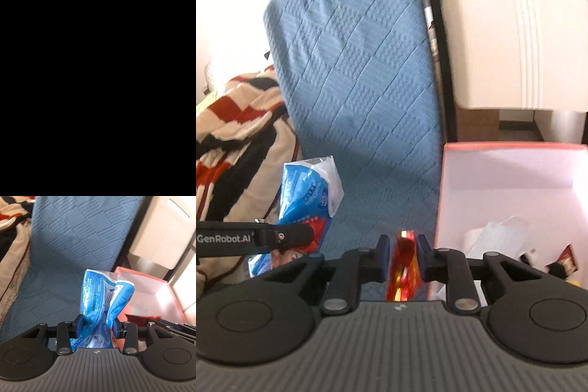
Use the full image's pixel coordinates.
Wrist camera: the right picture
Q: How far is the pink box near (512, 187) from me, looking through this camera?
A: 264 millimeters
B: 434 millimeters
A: B: 434 millimeters
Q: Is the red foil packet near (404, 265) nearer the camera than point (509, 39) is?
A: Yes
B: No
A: A: Yes
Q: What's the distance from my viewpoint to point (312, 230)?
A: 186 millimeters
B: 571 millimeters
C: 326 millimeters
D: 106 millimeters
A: A: 186 millimeters
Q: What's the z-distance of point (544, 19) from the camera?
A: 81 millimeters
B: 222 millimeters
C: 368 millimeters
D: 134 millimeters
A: B: 222 millimeters
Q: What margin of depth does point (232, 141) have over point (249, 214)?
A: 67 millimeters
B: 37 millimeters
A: A: 67 millimeters
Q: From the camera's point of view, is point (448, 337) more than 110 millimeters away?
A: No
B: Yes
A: A: No
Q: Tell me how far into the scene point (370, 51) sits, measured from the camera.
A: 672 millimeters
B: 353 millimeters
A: B: 353 millimeters
